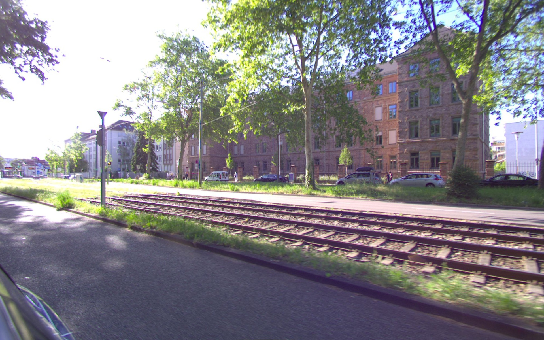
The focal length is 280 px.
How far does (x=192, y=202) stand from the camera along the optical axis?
650 inches

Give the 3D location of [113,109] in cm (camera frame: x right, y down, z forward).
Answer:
(-2700, -1007, 4939)

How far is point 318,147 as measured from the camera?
82.6 feet

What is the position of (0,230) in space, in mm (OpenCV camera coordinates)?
(-7412, 1650, 7841)

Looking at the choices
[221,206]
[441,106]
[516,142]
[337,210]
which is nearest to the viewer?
[337,210]

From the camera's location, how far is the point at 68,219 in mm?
9420

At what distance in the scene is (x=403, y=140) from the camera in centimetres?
3654

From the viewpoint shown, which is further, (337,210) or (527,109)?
(527,109)

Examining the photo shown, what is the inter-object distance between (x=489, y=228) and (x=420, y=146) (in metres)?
30.8

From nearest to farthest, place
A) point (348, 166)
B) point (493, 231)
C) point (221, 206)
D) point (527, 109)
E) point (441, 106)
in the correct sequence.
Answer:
point (493, 231) → point (221, 206) → point (527, 109) → point (441, 106) → point (348, 166)

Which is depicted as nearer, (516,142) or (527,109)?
(527,109)

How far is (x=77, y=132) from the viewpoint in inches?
1755

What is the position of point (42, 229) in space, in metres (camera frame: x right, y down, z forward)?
(-6.27, 1.63, 7.86)

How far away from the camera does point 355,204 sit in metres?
14.5

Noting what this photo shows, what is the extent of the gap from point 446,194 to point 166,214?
14.7 m

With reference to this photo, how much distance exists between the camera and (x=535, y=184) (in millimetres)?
18391

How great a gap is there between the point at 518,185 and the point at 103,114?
81.0 feet

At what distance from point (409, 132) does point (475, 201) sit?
24.1 m

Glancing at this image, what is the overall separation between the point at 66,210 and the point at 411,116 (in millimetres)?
36963

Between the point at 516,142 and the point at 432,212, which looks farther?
the point at 516,142

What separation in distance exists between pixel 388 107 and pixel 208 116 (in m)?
27.2

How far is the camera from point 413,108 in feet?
118

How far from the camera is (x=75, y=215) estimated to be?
10431 millimetres
